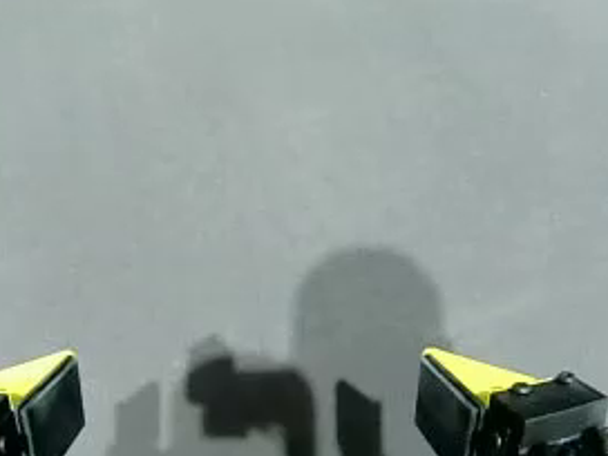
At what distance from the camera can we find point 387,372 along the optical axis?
0.222 metres

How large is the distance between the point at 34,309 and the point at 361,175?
7.55 inches

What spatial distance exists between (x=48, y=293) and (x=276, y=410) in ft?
0.442

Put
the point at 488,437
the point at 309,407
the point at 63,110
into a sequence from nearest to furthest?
1. the point at 488,437
2. the point at 309,407
3. the point at 63,110

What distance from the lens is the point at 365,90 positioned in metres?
0.268

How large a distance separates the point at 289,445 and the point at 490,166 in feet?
0.602

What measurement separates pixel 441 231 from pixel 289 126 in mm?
101

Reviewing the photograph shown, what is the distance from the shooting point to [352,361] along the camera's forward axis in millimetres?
224

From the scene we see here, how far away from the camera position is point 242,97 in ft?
0.866

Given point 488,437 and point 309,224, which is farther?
point 309,224

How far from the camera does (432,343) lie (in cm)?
22.7

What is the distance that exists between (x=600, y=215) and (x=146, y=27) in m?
0.313

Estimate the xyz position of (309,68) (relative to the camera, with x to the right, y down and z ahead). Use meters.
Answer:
(0.004, -0.095, 0.271)

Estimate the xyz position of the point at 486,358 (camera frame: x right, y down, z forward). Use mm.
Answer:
(94, 68, 225)

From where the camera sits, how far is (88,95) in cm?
26.3

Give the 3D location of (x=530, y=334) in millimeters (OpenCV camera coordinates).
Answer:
(122, 58, 228)

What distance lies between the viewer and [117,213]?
0.242m

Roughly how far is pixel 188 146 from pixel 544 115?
0.719ft

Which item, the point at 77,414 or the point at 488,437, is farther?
the point at 77,414

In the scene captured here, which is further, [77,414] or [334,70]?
[334,70]

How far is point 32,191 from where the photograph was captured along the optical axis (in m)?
0.244

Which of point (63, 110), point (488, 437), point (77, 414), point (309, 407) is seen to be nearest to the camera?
point (488, 437)

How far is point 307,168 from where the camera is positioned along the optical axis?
0.827 feet
